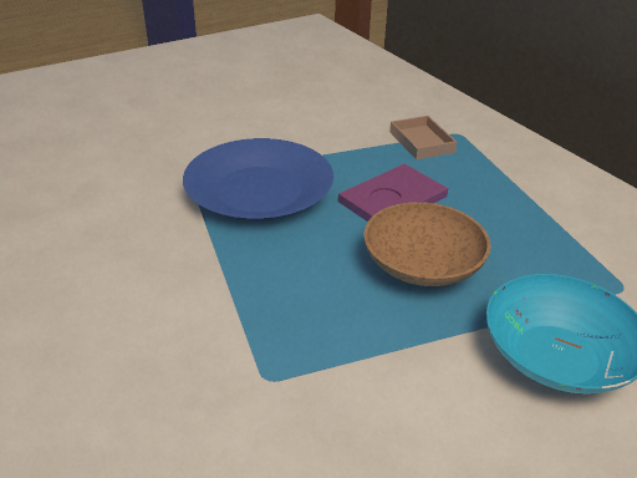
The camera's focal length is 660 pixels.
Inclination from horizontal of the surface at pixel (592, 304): 50°
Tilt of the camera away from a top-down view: 53°
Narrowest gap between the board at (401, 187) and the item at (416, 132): 35 mm
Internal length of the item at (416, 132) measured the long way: 76 mm
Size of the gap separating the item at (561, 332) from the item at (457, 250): 30 mm
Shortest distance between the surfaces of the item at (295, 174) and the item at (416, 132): 127 mm
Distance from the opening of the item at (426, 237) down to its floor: 35 mm
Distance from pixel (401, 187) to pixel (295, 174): 133 mm
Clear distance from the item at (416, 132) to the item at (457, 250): 158 mm
